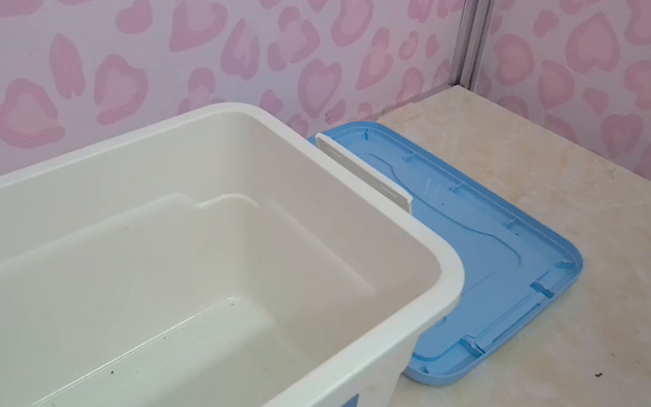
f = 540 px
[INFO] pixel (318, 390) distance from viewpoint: 230 mm.
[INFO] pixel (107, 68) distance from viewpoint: 520 mm.
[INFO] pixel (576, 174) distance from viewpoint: 691 mm.
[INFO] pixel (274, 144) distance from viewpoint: 396 mm.
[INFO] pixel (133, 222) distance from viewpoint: 394 mm.
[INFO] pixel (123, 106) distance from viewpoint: 545 mm.
